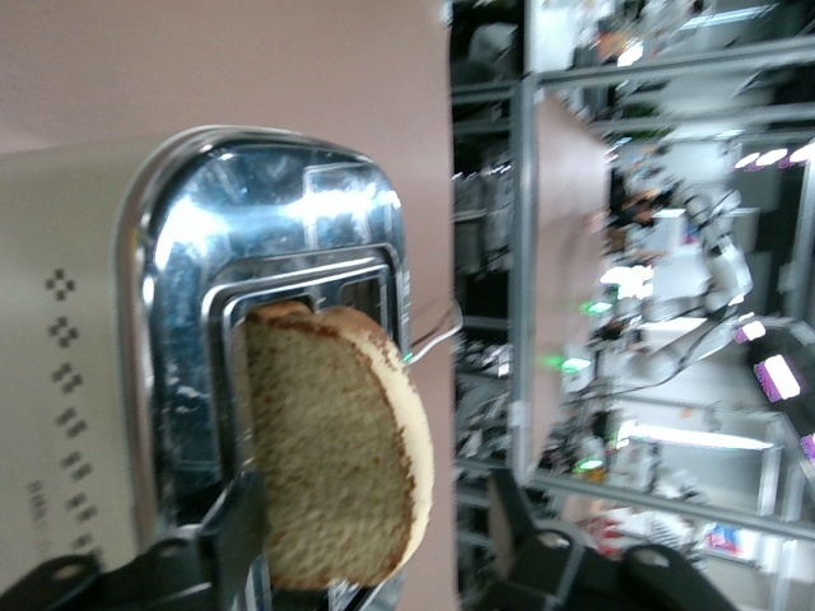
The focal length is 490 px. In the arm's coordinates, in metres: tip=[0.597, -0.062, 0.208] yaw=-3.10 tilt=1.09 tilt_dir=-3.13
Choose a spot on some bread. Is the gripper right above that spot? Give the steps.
Bread: at (344, 451)
Spot straight below the gripper: (378, 486)
Error right in the image ~ -0.004 m
Error up in the image ~ 0.012 m
Image right, in the arm's axes = (cos(yaw), sin(yaw)) = (cos(-3.10), sin(-3.10)) = (-0.999, -0.042)
Image up, in the arm's axes = (-sin(yaw), cos(yaw)) = (0.042, -0.999)
Move = error right * image right + error up * image up = -0.004 * (-0.999, -0.042) + 0.012 * (0.042, -0.999) = (0.005, -0.012) m
Goal = tip + move = (0.597, -0.062) + (0.005, -0.012) = (0.602, -0.074) m
Length of the move = sqrt(0.005**2 + (-0.012)**2) = 0.013 m
Lined up (within 0.02 m)? 0.013 < 0.02, so yes
